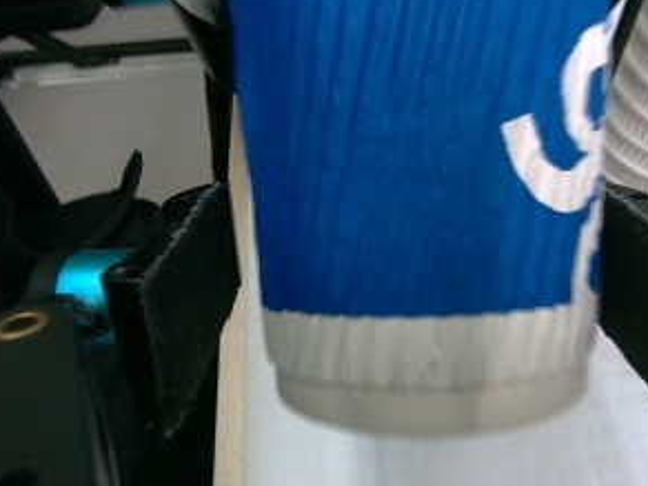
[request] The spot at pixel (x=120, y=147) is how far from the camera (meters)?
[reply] Maybe 1.268 meters.
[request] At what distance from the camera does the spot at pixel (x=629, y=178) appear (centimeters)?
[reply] Roughly 21.8 centimeters.
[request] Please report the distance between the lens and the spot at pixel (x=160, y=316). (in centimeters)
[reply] About 7.8 centimeters.
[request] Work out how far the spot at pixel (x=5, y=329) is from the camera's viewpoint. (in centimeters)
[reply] That's 6.9 centimeters.
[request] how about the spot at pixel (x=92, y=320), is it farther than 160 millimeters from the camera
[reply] nope
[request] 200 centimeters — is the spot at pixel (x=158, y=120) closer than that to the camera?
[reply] yep
